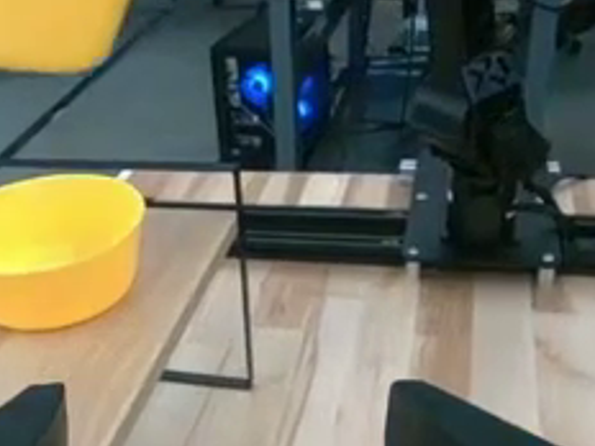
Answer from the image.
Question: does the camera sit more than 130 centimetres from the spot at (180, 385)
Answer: no

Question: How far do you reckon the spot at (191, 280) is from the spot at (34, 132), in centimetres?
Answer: Around 307.4 centimetres.

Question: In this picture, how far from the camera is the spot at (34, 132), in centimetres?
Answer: 334.8 centimetres from the camera.

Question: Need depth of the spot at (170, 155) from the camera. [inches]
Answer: About 123.0 inches from the camera.

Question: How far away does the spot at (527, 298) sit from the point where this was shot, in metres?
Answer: It's roughly 0.714 metres from the lens.

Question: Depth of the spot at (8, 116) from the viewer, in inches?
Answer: The depth is 141.9 inches.

